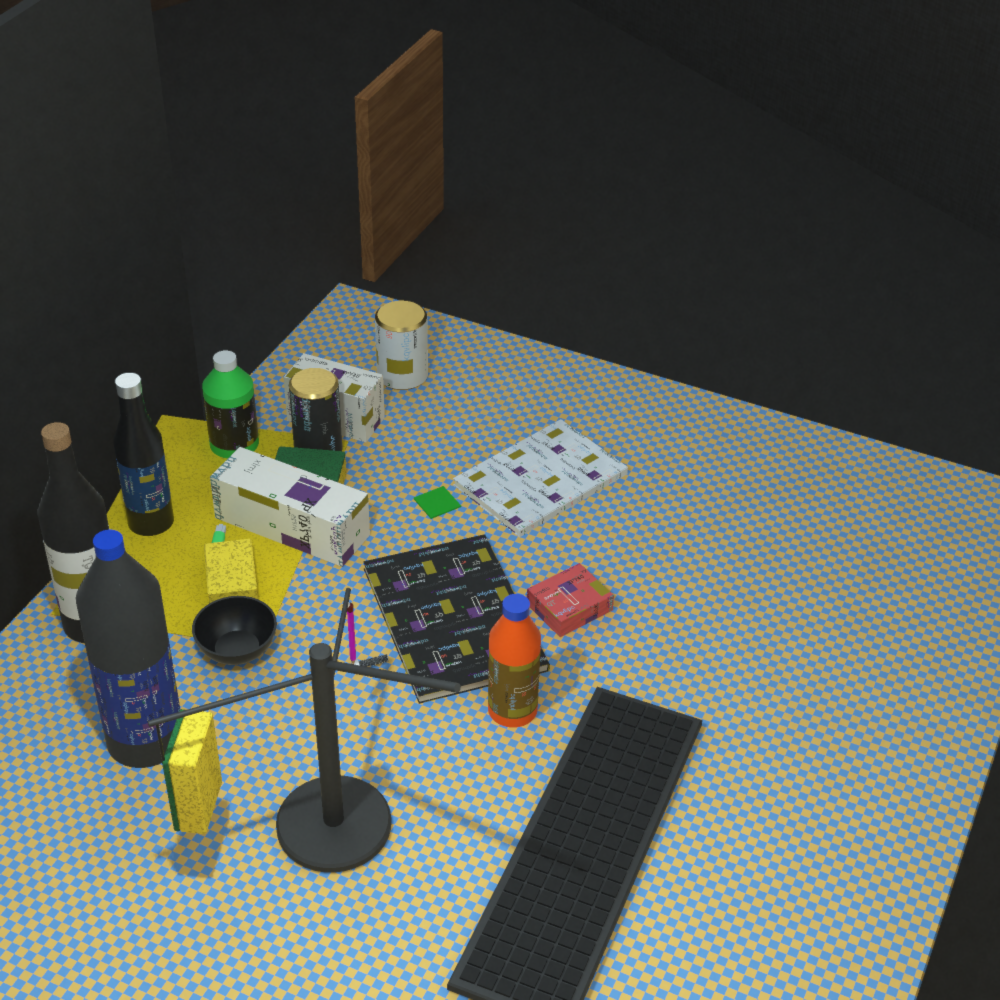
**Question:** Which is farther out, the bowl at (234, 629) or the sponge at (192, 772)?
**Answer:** bowl

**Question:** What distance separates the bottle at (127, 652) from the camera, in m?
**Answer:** 1.76

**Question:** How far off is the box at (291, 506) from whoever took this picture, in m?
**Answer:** 2.11

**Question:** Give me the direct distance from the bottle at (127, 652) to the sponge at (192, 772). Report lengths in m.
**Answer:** 0.18

